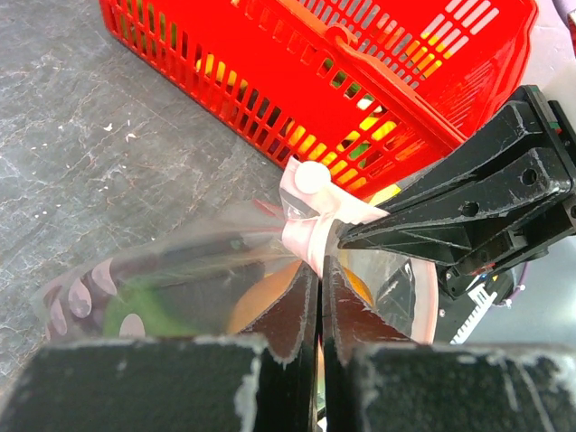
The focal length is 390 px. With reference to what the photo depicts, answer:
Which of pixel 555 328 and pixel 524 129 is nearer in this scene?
pixel 524 129

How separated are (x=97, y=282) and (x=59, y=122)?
0.20 meters

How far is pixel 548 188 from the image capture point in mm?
159

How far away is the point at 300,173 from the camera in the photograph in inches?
7.59

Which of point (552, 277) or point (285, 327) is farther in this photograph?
point (552, 277)

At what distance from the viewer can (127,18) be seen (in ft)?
1.50

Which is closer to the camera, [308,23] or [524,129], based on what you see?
[524,129]

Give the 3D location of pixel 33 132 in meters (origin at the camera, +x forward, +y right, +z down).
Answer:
(0.439, -0.267, -0.088)

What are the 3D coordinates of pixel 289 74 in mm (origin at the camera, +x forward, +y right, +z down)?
(371, 2, -134)

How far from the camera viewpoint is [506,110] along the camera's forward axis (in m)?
0.18

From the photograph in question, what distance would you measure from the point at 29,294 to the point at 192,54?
28.8cm

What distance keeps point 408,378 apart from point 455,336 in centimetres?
55.8

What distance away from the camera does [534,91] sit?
0.18 meters

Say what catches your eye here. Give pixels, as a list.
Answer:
- pink zipper [307, 236]

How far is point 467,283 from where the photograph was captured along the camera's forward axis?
54.5 cm

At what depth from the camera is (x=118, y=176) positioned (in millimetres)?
451

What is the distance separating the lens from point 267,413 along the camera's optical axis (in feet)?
0.13

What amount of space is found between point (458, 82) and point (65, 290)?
20.14 inches
